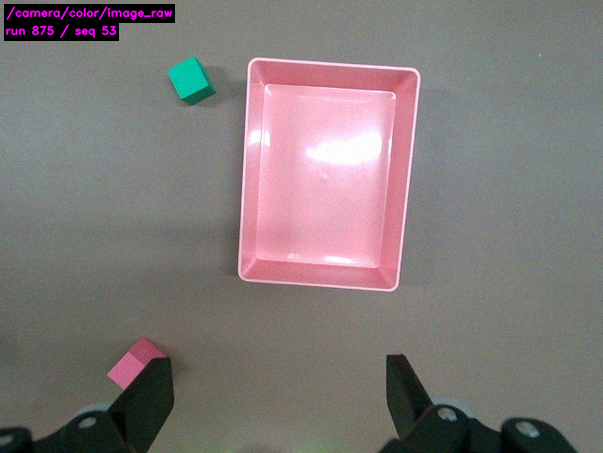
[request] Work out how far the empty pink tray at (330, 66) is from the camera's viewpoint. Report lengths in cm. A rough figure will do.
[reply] approx. 52 cm
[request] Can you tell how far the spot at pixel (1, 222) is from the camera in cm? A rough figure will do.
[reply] approx. 65 cm
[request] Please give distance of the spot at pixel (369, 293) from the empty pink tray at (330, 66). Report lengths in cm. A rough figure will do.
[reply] approx. 38 cm
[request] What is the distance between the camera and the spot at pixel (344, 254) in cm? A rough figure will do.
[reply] approx. 64 cm
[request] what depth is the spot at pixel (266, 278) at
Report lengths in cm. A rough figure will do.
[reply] approx. 56 cm
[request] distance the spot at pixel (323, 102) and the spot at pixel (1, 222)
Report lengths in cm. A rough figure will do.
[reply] approx. 61 cm
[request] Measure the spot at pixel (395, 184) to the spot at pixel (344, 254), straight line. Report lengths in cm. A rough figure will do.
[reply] approx. 15 cm
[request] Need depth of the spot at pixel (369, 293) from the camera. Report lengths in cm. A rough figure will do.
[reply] approx. 65 cm
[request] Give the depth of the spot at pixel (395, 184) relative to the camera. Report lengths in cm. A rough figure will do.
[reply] approx. 58 cm
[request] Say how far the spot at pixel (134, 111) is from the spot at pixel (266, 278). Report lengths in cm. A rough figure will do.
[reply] approx. 36 cm
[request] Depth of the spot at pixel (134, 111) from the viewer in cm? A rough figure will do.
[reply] approx. 62 cm
